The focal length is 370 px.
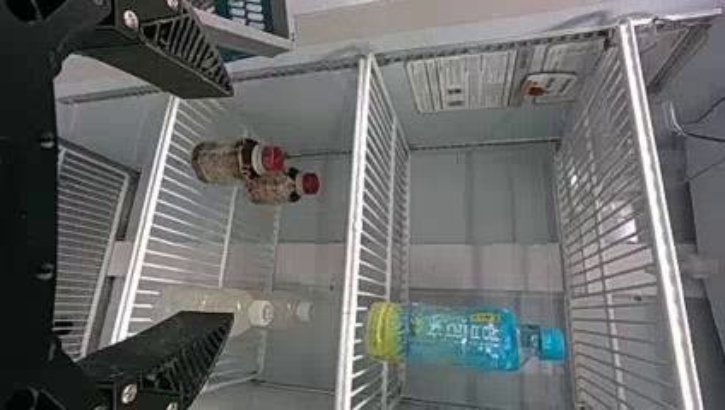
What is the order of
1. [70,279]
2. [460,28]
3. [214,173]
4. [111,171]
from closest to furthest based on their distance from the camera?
[460,28] < [214,173] < [70,279] < [111,171]

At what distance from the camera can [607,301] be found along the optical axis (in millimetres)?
454

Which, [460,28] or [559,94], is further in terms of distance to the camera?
[559,94]

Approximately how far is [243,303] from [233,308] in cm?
1.4

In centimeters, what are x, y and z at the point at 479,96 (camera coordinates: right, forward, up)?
(16.9, 56.3, 16.3)

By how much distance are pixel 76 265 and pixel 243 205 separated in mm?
449

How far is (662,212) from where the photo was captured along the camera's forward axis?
0.318 metres

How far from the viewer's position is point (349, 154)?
31.36 inches

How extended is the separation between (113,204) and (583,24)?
3.322ft

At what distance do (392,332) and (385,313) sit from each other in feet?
0.072

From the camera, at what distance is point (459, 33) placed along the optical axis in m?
0.441

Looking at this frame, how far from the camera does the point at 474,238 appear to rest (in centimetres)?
70.3

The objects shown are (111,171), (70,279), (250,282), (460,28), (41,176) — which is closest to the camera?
(41,176)

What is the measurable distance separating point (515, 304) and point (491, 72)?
1.286ft

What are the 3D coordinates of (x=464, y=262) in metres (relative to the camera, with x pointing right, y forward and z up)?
(0.176, 0.680, -0.108)

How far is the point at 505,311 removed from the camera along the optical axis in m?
0.394

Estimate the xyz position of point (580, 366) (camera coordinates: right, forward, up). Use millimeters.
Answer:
(319, 554, -246)

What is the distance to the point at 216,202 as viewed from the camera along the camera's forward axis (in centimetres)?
64.6

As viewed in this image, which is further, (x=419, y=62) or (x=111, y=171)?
(x=111, y=171)

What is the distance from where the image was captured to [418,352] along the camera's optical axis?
0.389 metres

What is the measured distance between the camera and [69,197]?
812 millimetres

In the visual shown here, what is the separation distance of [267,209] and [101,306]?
47.1cm

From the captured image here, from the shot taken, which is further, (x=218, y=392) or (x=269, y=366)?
(x=269, y=366)
